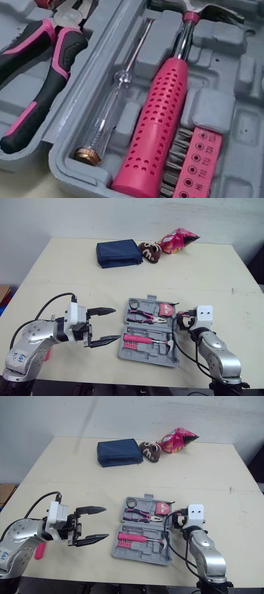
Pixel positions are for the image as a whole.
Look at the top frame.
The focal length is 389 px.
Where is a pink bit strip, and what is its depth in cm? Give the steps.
Location: (188, 159)
Endpoints: (184, 163), (214, 172)
Size in the image = sqrt((214 - 184)^2 + (172 - 163)^2) = 31 px
Actual size: about 1.6 cm
Distance from the camera = focal length * actual size / size in the image = 389 * 1.6 / 31 = 20.1 cm
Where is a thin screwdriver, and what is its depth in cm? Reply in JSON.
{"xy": [116, 99], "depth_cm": 23.8}
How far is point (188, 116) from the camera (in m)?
0.226
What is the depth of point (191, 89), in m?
0.257
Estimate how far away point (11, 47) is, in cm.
26.7
